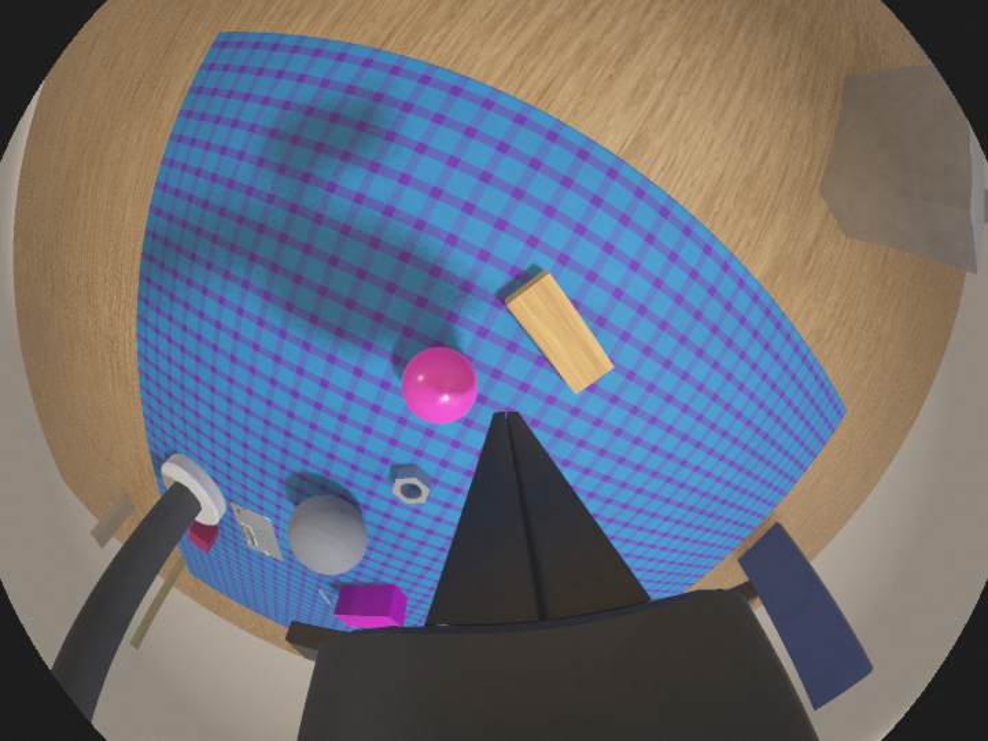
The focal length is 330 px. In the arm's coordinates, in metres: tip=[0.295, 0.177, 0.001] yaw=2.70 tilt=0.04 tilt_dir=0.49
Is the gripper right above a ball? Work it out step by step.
Ball: pixel (439, 384)
Where the gripper would land: (499, 365)
Offset right in the image ≈ -0.031 m
Offset up in the image ≈ 0.007 m, after correcting for the viewing angle (in raw pixels, the point is below the landing spot)
Image right, in the arm's axes = (cos(yaw), sin(yaw)) = (cos(2.70), sin(2.70)) = (-0.904, 0.427)
Image up, in the arm's axes = (-sin(yaw), cos(yaw)) = (-0.427, -0.904)
Move = offset right × image right + offset up × image up = -0.031 × (-0.904, 0.427) + 0.007 × (-0.427, -0.904) = (0.025, -0.020) m
New position = tip + move = (0.295, 0.177) + (0.025, -0.020) = (0.320, 0.157) m
Length of the move = √(0.025² + (-0.020)²) = 0.032 m
Lined up (within 0.02 m)? 0.032 ≥ 0.02, so no
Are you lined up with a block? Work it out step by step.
Block: pixel (559, 331)
Where the gripper would land: (499, 365)
Offset right in the image ≈ 0.033 m
Offset up in the image ≈ 0.027 m
Image right, in the arm's axes = (cos(yaw), sin(yaw)) = (cos(2.70), sin(2.70)) = (-0.904, 0.427)
Image up, in the arm's axes = (-sin(yaw), cos(yaw)) = (-0.427, -0.904)
Move = offset right × image right + offset up × image up = 0.033 × (-0.904, 0.427) + 0.027 × (-0.427, -0.904) = (-0.041, -0.010) m
New position = tip + move = (0.295, 0.177) + (-0.041, -0.010) = (0.254, 0.167) m
Length of the move = √((-0.041)² + (-0.010)²) = 0.042 m
Lined up (within 0.02 m)? 0.042 ≥ 0.02, so no
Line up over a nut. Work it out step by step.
Nut: pixel (409, 490)
Where the gripper would land: (499, 365)
Offset right in the image ≈ -0.069 m
Offset up in the image ≈ -0.099 m
Image right, in the arm's axes = (cos(yaw), sin(yaw)) = (cos(2.70), sin(2.70)) = (-0.904, 0.427)
Image up, in the arm's axes = (-sin(yaw), cos(yaw)) = (-0.427, -0.904)
Move = offset right × image right + offset up × image up = -0.069 × (-0.904, 0.427) + (-0.099) × (-0.427, -0.904) = (0.105, 0.060) m
New position = tip + move = (0.295, 0.177) + (0.105, 0.060) = (0.400, 0.237) m
Length of the move = √(0.105² + 0.060²) = 0.121 m
Lined up before the move (within 0.02 m)? 0.121 ≥ 0.02, so no
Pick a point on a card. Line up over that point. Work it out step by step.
Card: pixel (257, 531)
Where the gripper would land: (499, 365)
Offset right in the image ≈ -0.269 m
Offset up in the image ≈ -0.191 m
Image right, in the arm's axes = (cos(yaw), sin(yaw)) = (cos(2.70), sin(2.70)) = (-0.904, 0.427)
Image up, in the arm's axes = (-sin(yaw), cos(yaw)) = (-0.427, -0.904)
Move = offset right × image right + offset up × image up = -0.269 × (-0.904, 0.427) + (-0.191) × (-0.427, -0.904) = (0.325, 0.058) m
New position = tip + move = (0.295, 0.177) + (0.325, 0.058) = (0.620, 0.235) m
Length of the move = √(0.325² + 0.058²) = 0.330 m
Lined up before the move (within 0.02 m)? 0.330 ≥ 0.02, so no
